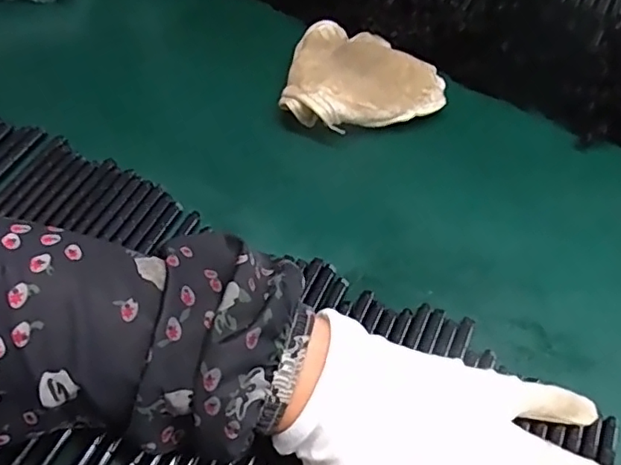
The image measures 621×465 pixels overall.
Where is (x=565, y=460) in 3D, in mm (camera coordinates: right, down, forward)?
(116, 104, 270)

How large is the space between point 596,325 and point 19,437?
0.297 meters

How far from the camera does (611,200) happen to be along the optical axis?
1.266ft

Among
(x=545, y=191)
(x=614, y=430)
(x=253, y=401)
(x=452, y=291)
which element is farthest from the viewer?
(x=545, y=191)

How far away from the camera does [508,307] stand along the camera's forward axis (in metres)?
0.332

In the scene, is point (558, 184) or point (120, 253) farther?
point (558, 184)

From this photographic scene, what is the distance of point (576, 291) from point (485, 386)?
0.336ft

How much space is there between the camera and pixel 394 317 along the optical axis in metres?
0.320

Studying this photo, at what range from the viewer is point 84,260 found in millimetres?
229

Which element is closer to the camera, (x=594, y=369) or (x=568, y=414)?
(x=568, y=414)

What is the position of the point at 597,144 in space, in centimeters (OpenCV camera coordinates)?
(19.9, -6.1, 40.7)

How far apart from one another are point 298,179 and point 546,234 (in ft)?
0.521

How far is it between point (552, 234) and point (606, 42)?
5.09 inches

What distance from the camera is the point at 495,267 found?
0.347 metres

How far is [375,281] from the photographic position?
1.099ft

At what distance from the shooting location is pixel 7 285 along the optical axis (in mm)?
210

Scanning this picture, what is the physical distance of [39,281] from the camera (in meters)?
0.215

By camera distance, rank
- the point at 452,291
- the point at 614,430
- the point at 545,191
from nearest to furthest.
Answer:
1. the point at 614,430
2. the point at 452,291
3. the point at 545,191

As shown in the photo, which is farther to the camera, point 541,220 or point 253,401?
point 541,220

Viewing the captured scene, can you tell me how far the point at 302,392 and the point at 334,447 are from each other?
0.026 metres

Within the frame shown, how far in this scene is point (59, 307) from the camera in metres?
0.215

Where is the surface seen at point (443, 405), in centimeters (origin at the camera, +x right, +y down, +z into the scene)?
(6.1, 7.9, 26.9)

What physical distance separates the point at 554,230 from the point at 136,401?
0.268 m
